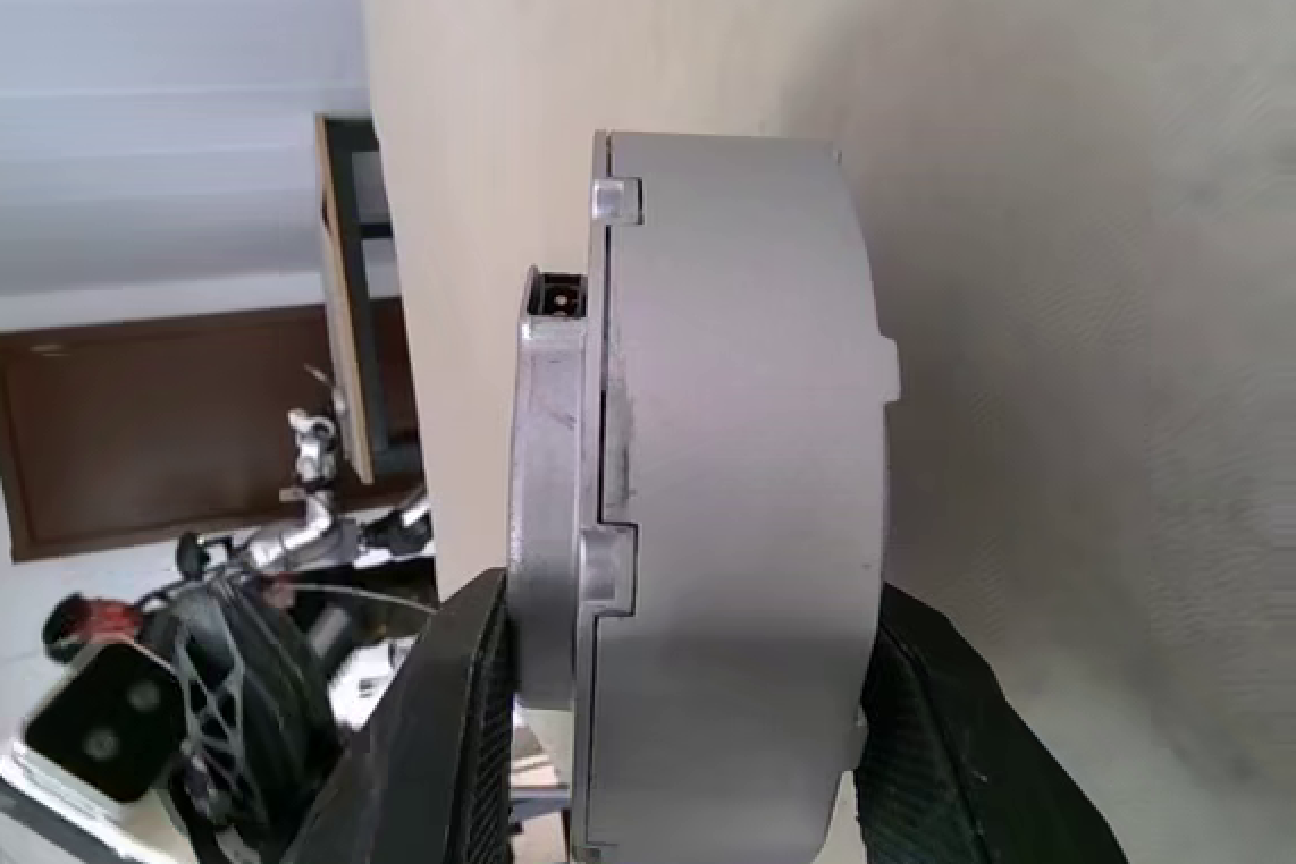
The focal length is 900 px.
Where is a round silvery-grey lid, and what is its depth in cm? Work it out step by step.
Pixel: (550, 531)
Opposite edges: (512, 493), (884, 516)
Apparent size = √((884 - 512)² + (516 - 493)²) = 373 px
Actual size ≈ 3.5 cm
Depth = focal length · actual size / apparent size = 900 · 3.5 / 373 = 8.4 cm
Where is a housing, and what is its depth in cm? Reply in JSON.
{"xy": [741, 486], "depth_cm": 7.3}
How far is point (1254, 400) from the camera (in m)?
0.083
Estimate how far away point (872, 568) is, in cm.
7.3
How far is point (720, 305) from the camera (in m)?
0.079
